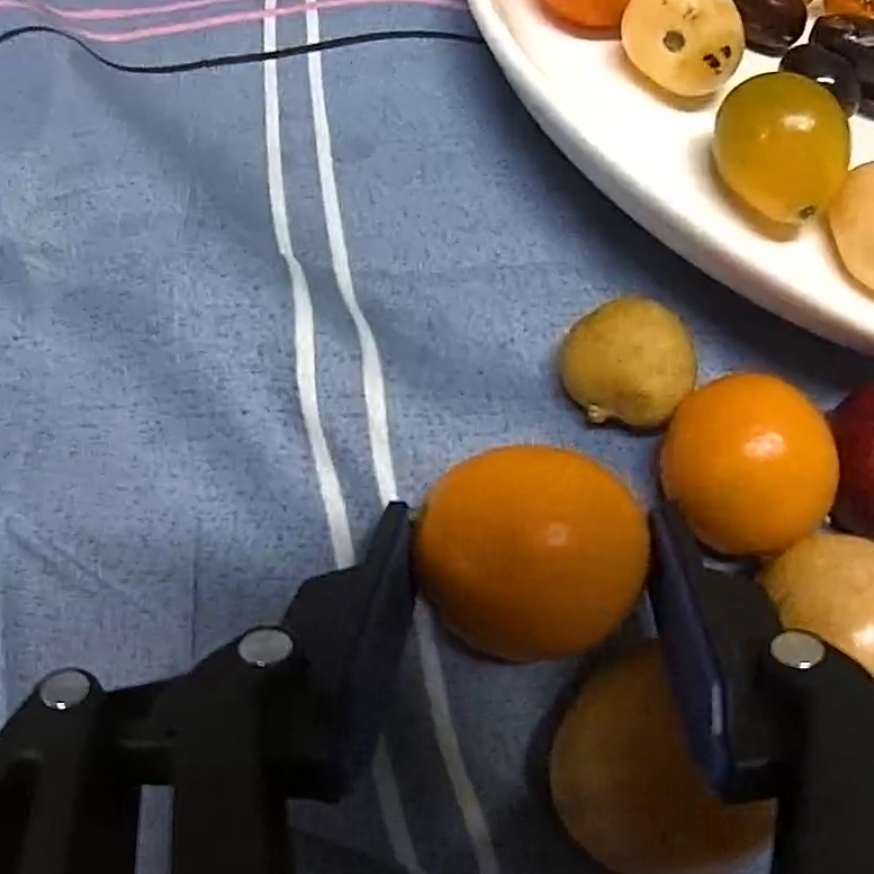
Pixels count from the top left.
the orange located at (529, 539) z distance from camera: 9.9cm.
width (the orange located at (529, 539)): 3.7cm.
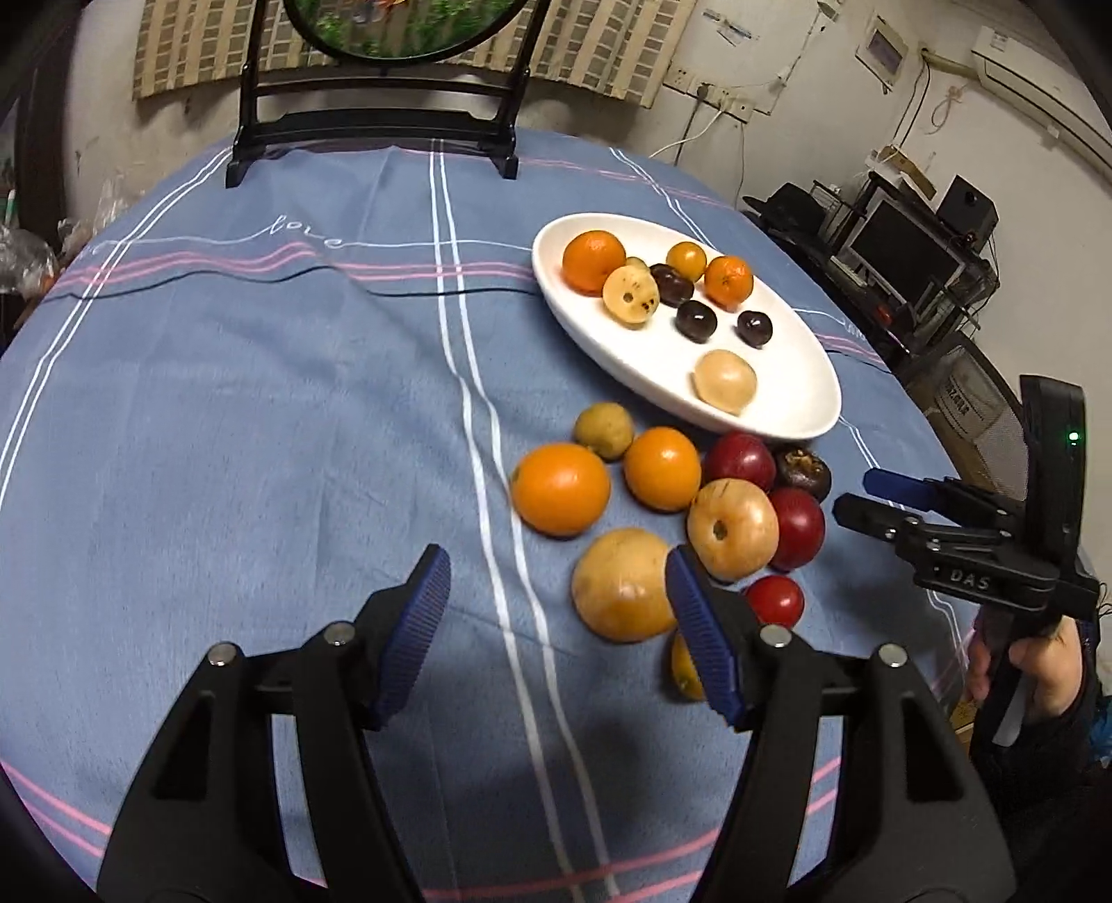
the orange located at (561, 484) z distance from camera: 15.8cm.
